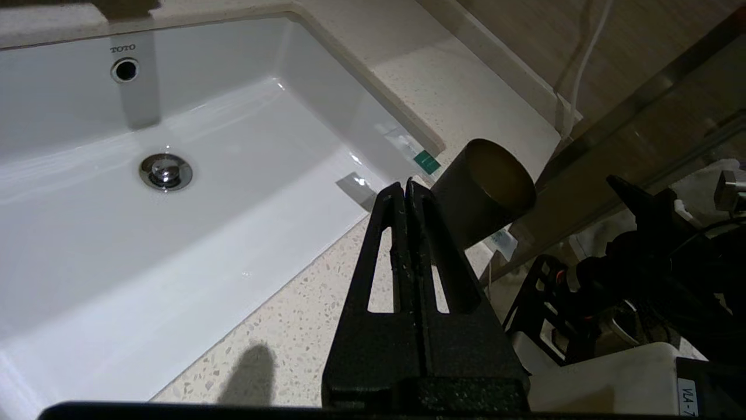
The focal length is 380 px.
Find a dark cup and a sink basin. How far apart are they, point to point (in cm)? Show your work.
Dark cup: pixel (482, 190), depth ≈ 29.4 cm
Sink basin: pixel (141, 266), depth ≈ 39.2 cm
Gap across the image ≈ 33.5 cm
Depth gap = 39.2 − 29.4 = 9.8 cm
Distance = √(gap across the image² + depth gap²) = √(33.5² + 9.8²) = 34.9 cm
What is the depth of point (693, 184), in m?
0.66
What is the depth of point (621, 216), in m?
0.75
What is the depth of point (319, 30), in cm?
54.5
